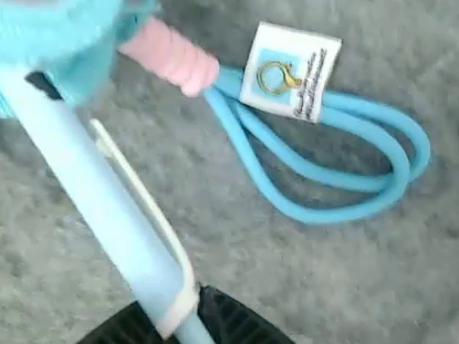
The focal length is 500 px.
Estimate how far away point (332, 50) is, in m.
0.179
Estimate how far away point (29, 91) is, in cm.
10.9
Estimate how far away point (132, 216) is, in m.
0.107
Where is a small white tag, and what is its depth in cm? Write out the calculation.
Position in the image: (290, 62)
Endpoints: (276, 113), (301, 31)
Span in the image = sqrt((301 - 276)**2 + (113 - 31)**2) = 86 px
Real span ~ 2.9 cm
Depth = focal length * real span / span in the image = 500 * 2.9 / 86 = 16.9 cm
